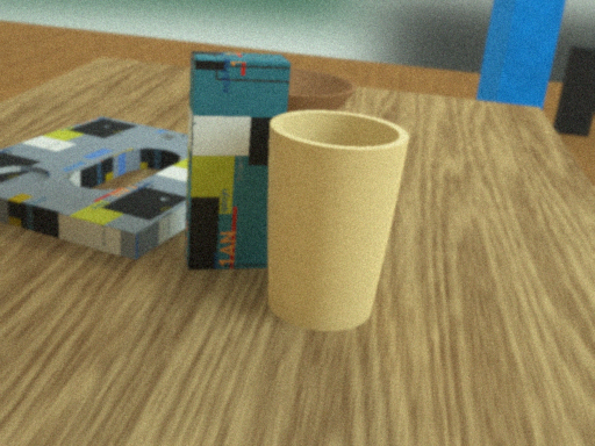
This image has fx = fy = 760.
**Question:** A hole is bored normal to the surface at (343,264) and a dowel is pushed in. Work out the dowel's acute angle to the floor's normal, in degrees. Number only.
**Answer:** 86

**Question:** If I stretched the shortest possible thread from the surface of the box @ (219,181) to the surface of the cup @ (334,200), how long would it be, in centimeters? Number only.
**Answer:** 1.2

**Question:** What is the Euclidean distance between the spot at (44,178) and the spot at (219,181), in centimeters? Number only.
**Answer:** 15.0

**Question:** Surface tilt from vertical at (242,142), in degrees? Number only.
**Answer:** 0

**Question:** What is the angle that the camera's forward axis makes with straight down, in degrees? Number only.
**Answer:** 68

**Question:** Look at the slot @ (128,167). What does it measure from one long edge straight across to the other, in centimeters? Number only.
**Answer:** 4.2

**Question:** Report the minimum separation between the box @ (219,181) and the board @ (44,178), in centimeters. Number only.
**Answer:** 1.9

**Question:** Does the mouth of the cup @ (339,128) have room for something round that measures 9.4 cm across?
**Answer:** no

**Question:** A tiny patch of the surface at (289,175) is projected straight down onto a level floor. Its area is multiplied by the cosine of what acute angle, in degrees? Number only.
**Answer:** 87

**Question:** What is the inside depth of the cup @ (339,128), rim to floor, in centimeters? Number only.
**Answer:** 8.9

